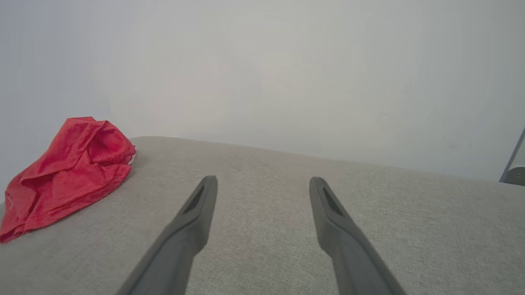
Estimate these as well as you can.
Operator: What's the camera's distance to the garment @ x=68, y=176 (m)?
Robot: Looks like 0.331 meters.
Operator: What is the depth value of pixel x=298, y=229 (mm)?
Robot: 248 millimeters, roughly.
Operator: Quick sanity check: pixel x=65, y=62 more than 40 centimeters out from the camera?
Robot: Yep.
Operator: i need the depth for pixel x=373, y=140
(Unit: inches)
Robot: Approximately 20.9 inches.
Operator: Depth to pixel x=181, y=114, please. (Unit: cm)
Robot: It's roughly 73.3 centimeters from the lens.
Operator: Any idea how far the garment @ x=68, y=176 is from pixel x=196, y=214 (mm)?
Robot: Best guess: 359 millimeters.
